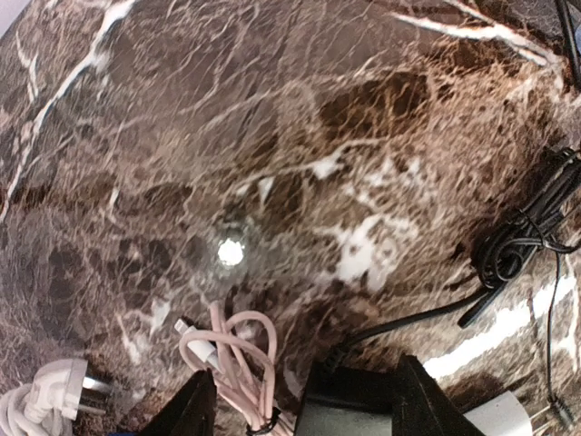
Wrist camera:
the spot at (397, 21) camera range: 3.9 in
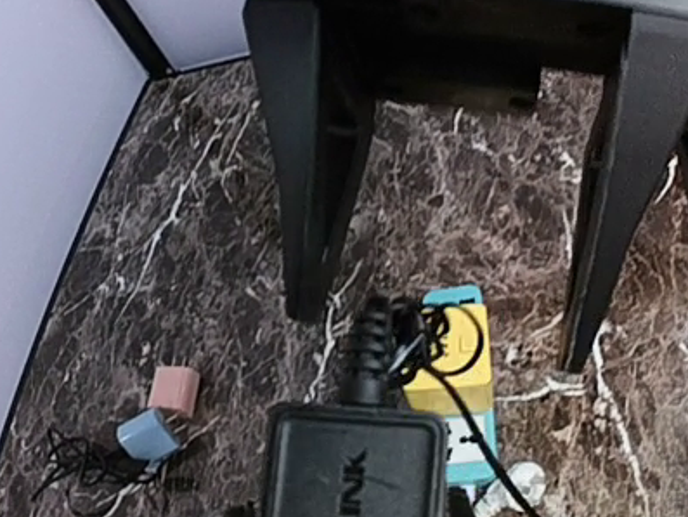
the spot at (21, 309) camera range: 26.2 in
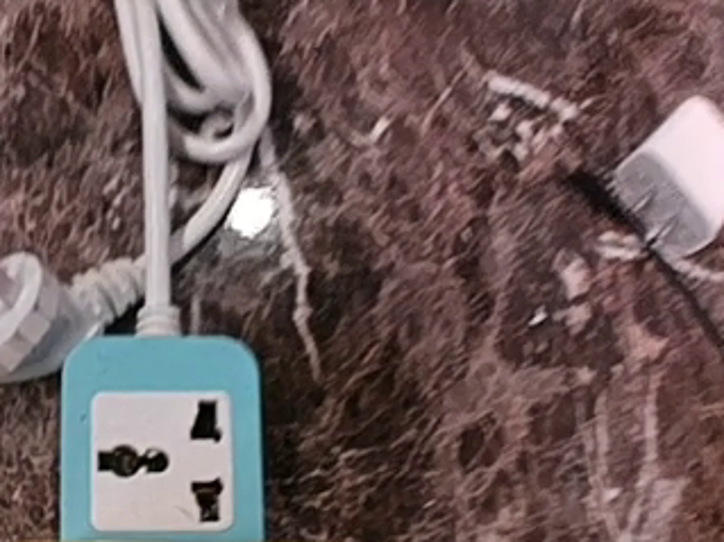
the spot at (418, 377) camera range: 9.2 in
